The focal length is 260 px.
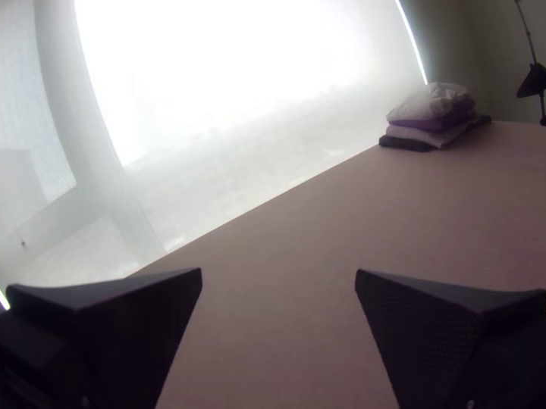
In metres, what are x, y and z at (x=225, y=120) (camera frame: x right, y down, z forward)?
(-0.127, -0.224, 0.666)

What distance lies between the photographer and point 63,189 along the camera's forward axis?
504 millimetres

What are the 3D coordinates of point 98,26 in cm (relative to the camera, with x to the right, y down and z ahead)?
(-46.6, -47.7, 45.4)

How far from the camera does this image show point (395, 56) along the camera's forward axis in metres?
0.897

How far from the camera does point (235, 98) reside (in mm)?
665

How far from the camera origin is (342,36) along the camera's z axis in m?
0.773

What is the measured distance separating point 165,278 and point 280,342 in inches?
6.57

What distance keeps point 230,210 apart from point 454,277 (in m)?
0.596

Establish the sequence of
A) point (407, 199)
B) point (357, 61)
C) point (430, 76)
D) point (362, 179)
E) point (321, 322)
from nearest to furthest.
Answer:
point (321, 322) → point (407, 199) → point (362, 179) → point (357, 61) → point (430, 76)

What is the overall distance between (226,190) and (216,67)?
34.2cm

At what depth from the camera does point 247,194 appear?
0.727 meters

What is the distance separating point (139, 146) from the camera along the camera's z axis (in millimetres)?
581

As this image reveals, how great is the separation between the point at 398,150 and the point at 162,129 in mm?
573

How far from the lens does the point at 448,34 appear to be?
3.423 feet

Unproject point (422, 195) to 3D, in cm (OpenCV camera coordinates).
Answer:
(21.8, -1.4, 33.9)

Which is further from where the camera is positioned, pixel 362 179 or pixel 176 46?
pixel 176 46

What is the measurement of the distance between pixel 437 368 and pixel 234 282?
28.8cm

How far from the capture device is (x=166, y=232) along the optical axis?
644 mm

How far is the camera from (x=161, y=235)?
2.096 ft

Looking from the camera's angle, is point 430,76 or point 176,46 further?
point 430,76

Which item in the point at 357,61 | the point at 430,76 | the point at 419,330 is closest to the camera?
the point at 419,330

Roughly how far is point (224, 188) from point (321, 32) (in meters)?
0.615

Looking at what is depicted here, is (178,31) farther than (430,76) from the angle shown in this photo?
No
